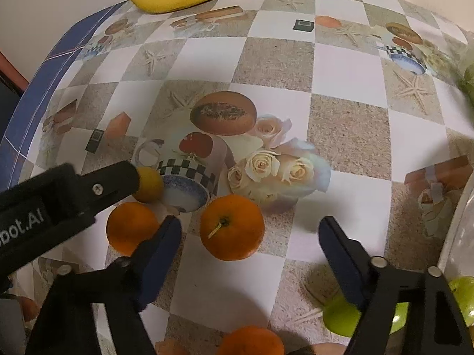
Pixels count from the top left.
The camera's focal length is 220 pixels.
1. open gripper how much for the stemmed orange @ (232,228)? [cm]
About 3.6 cm, judging by the image.
2. The stemmed orange @ (232,228) to the yellow-green fruit @ (148,184), how far? [cm]
Roughly 6.7 cm.
3. What distance is the stemmed orange @ (232,228) from the camera at? [cm]
That's 10.6 cm.
4. Let me know the depth of the yellow-green fruit @ (148,184). [cm]
Depth: 13.2 cm.
